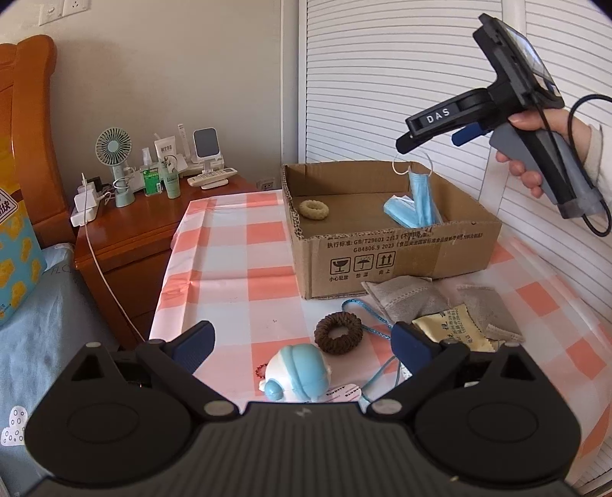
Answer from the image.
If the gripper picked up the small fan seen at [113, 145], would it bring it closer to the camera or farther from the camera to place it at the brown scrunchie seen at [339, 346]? Closer.
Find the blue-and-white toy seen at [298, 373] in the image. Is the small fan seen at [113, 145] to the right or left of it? Left.
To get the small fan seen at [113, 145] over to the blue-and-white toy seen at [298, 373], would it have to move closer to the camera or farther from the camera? Closer.
